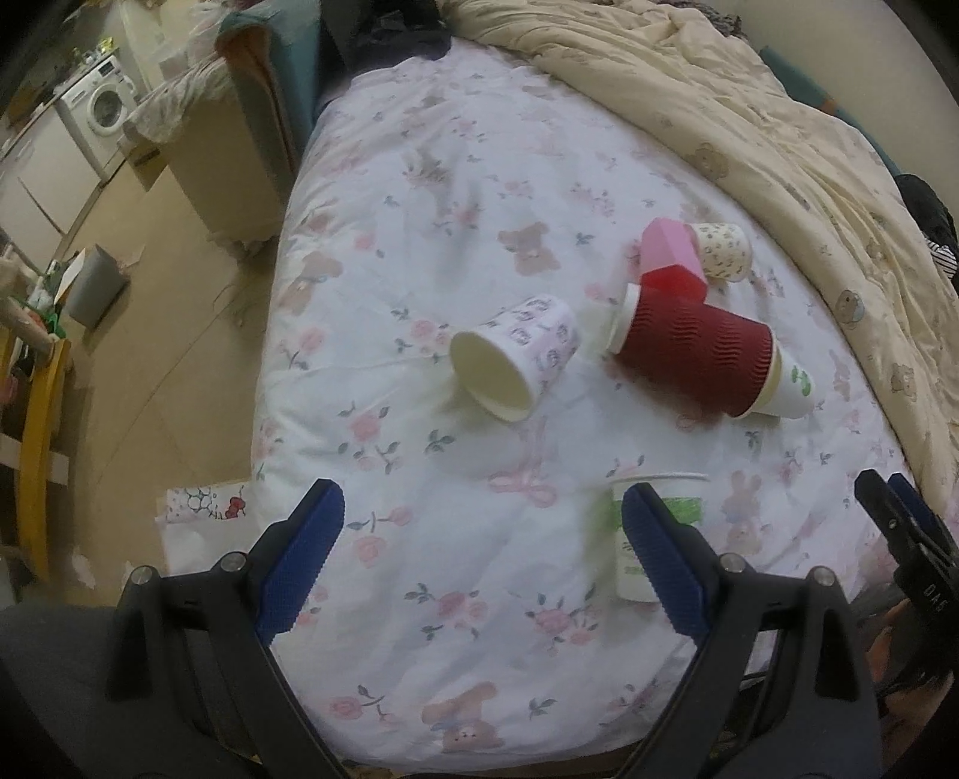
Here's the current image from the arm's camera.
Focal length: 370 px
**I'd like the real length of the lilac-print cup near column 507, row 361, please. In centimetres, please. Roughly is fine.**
9 cm

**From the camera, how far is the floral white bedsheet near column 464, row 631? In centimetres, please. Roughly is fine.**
20 cm

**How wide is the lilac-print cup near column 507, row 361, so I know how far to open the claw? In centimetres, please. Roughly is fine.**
6 cm

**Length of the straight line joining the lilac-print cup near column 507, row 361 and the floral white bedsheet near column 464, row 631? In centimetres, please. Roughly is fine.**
17 cm

